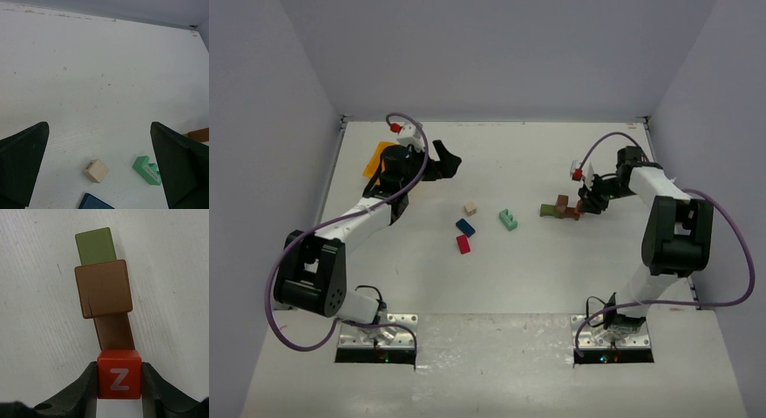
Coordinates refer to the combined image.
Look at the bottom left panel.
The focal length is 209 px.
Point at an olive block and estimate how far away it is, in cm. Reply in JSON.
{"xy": [95, 244], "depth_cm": 16.8}
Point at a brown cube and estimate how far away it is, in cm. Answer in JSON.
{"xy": [104, 288], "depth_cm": 11.6}
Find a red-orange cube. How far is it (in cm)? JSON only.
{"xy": [119, 376], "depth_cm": 13.4}
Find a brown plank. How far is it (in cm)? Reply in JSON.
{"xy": [114, 333], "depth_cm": 17.7}
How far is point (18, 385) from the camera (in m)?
0.210
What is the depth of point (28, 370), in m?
0.208
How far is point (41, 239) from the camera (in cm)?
19.4
